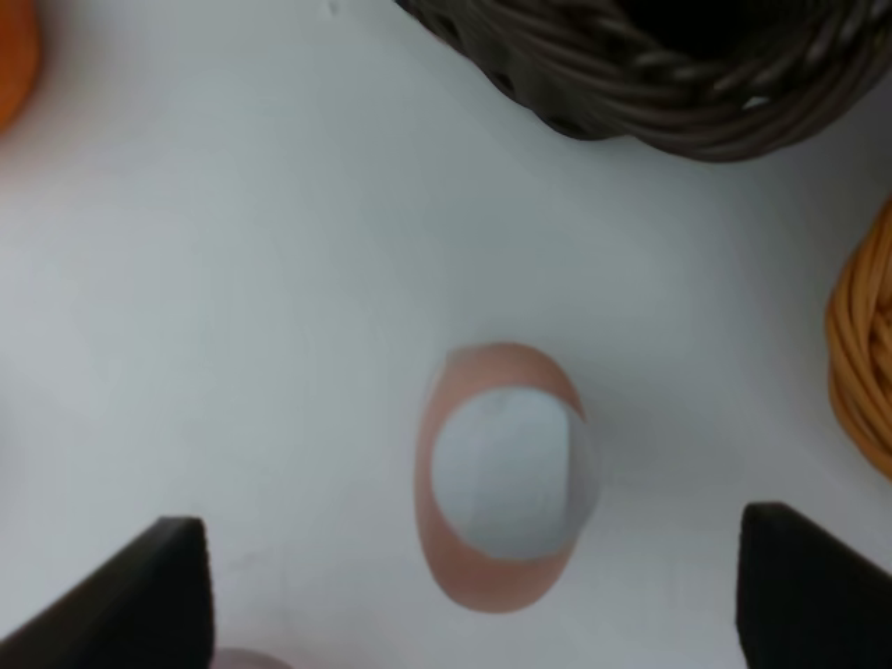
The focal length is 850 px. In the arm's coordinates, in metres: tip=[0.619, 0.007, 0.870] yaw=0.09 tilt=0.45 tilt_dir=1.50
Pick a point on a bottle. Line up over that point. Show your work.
Bottle: at (503, 482)
Spot straight below the gripper: (440, 508)
Gap right in the image: about 0.010 m
Gap up in the image: about 0.005 m
Image right, in the arm's axes = (cos(yaw), sin(yaw)) = (cos(0.09), sin(0.09)) = (0.996, 0.090)
Image up, in the arm's axes = (-sin(yaw), cos(yaw)) = (-0.090, 0.996)
Move = gap right * image right + gap up * image up = 0.010 * (0.996, 0.090) + 0.005 * (-0.090, 0.996) = (0.010, 0.006) m
Target = tip + move = (0.619, 0.007) + (0.010, 0.006) = (0.629, 0.013) m
Length of the move = sqrt(0.010^2 + 0.006^2) = 0.012 m
Already lined up (within 0.02 m)? 0.012 < 0.02, so yes
